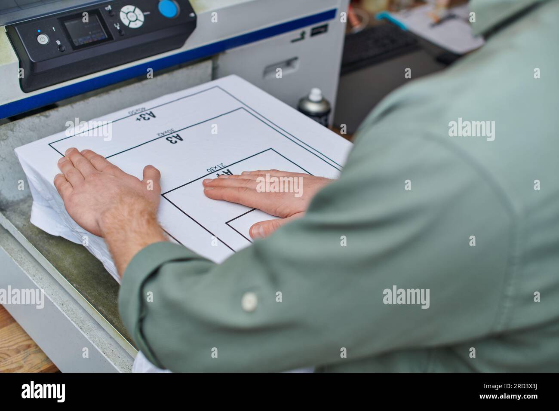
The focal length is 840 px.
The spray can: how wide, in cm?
6 centimeters
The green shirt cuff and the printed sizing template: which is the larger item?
The printed sizing template
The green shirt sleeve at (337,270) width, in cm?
19 centimeters
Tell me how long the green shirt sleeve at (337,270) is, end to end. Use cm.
46 centimeters
